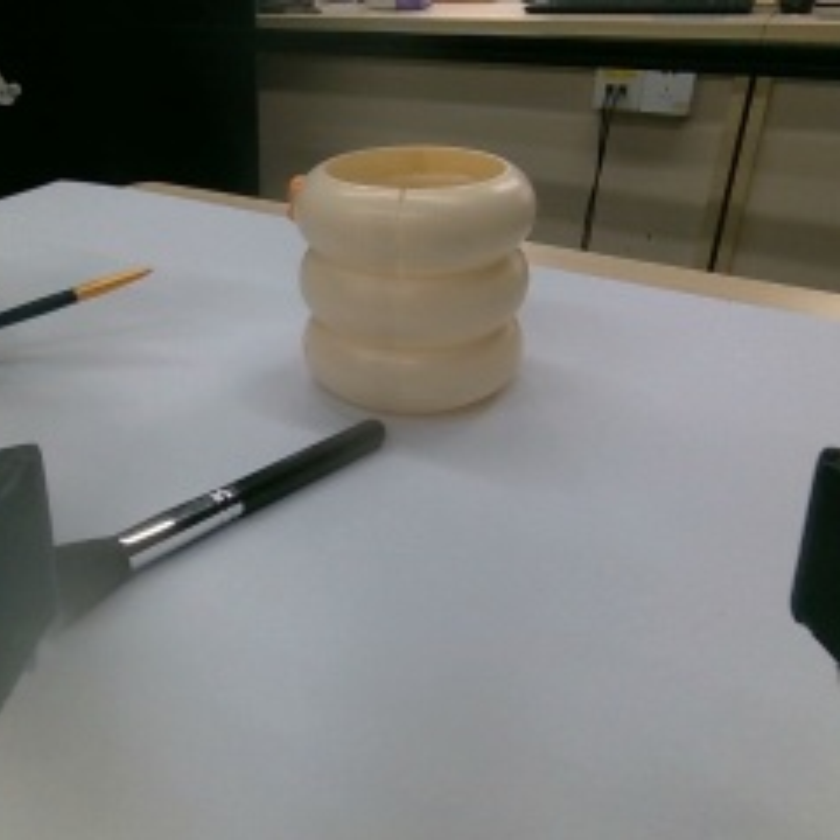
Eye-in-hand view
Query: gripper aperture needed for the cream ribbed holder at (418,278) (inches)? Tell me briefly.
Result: 3.7 inches or so.
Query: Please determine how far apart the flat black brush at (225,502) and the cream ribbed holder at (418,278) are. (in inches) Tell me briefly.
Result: About 4.5 inches, straight-line.
